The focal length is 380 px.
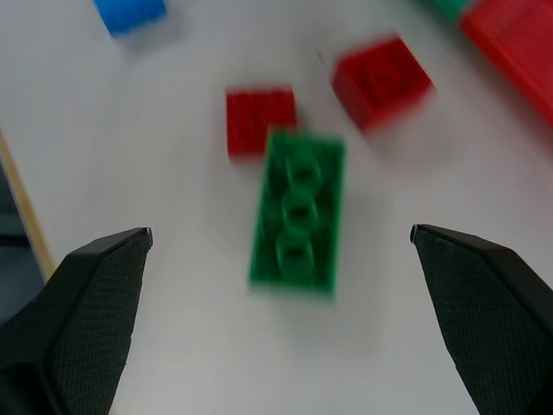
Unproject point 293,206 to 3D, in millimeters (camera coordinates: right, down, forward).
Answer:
(6, 0, 141)

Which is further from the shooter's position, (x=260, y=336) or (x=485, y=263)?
(x=260, y=336)

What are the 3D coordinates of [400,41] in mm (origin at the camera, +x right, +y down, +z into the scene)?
(55, -73, 169)

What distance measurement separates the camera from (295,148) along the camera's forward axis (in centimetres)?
15.0

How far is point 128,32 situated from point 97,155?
6.8 centimetres

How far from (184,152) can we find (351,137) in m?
0.078

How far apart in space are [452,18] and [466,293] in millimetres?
142

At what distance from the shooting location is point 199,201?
6.70 inches

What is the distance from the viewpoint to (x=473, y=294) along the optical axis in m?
0.078

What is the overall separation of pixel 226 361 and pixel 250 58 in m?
0.142

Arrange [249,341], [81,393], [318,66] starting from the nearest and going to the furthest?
[81,393] → [249,341] → [318,66]

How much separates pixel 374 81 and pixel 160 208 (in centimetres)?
10.9

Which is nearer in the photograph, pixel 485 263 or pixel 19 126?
pixel 485 263

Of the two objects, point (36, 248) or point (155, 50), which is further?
point (155, 50)

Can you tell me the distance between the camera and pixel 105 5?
0.179 metres

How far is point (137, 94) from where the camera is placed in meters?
0.185

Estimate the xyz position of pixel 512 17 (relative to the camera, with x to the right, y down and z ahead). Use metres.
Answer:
(0.097, -0.078, 0.158)

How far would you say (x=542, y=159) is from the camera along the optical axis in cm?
17.7

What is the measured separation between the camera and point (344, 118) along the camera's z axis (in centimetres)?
18.3

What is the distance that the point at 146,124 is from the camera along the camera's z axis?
7.12 inches

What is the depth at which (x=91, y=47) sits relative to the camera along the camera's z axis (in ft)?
0.629

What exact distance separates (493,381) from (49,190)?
0.595 feet

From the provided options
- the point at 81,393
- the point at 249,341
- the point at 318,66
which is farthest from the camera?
the point at 318,66
